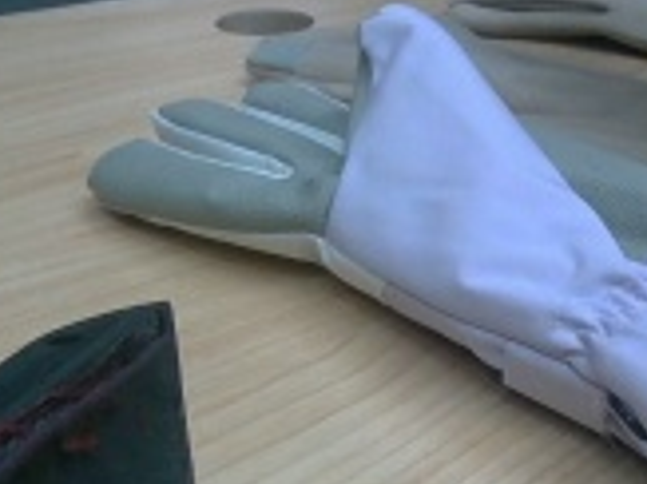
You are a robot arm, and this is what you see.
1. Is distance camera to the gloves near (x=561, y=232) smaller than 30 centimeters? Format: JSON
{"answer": true}
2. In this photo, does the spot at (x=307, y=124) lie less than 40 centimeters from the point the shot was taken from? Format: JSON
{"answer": true}
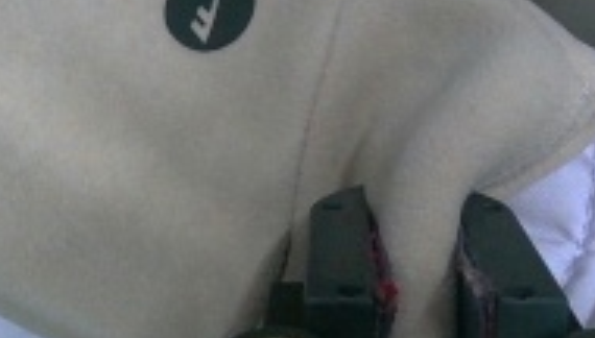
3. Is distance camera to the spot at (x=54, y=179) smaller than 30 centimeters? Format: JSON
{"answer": true}
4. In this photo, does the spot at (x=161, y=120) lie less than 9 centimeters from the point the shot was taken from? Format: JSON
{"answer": false}
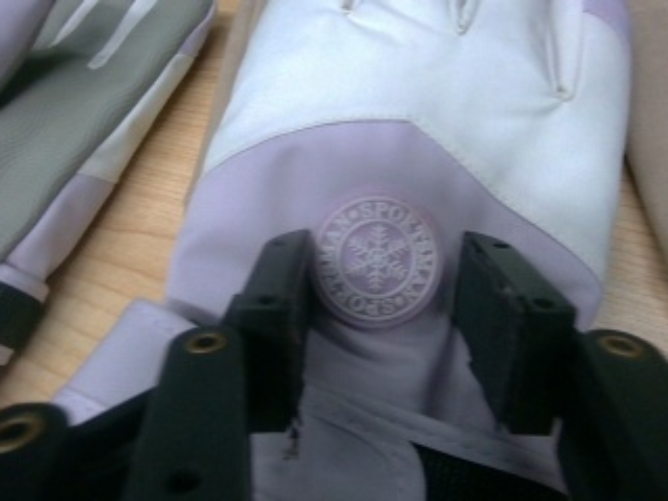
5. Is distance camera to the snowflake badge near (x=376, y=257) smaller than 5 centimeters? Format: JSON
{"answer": false}
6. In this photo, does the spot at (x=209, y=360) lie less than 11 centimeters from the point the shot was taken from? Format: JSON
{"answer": true}
